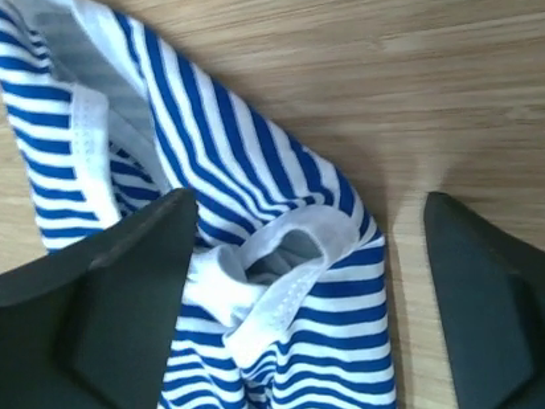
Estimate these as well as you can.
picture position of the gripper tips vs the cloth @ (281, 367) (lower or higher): higher
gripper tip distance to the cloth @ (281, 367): 0.07 meters
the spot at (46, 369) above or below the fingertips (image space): below
